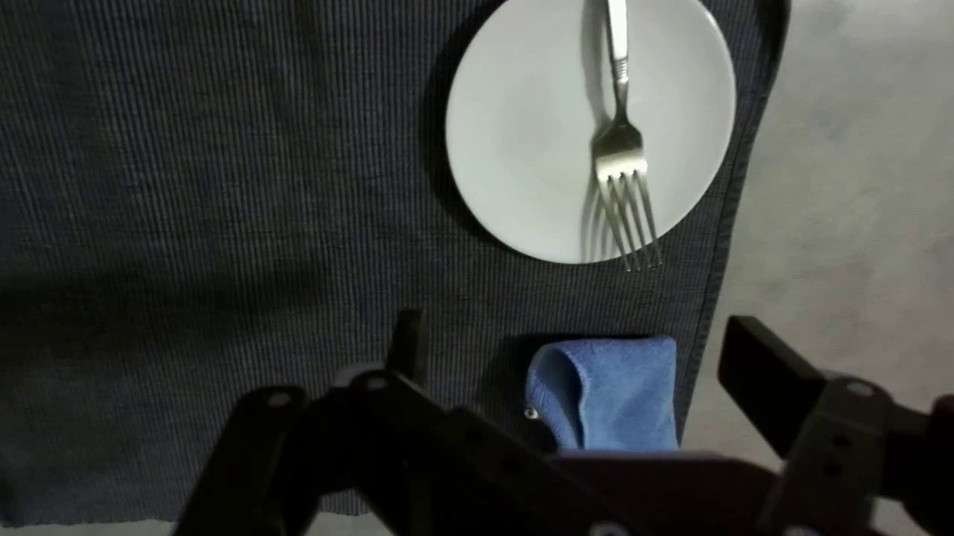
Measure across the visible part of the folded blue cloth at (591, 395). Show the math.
Actual size ≈ 8.8 cm
Edge pixels: (524, 397), (673, 394)
Apparent size = √((673 − 524)² + (397 − 394)²) = 149 px
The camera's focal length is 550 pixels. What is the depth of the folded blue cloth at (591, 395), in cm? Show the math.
Distance = focal length × actual size ÷ apparent size = 550 × 8.8 ÷ 149 = 32.5 cm
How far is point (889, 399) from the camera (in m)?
0.114
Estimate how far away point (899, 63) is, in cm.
27.3
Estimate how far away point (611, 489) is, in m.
0.087
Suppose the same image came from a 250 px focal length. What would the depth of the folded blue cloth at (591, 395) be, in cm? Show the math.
Distance = focal length × actual size ÷ apparent size = 250 × 8.8 ÷ 149 = 14.8 cm
